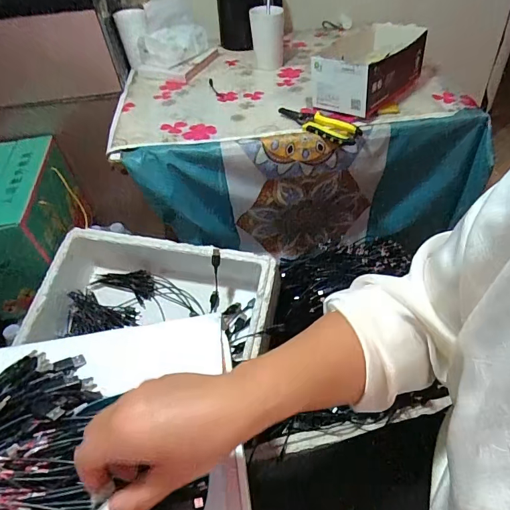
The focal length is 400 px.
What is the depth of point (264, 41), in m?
0.898
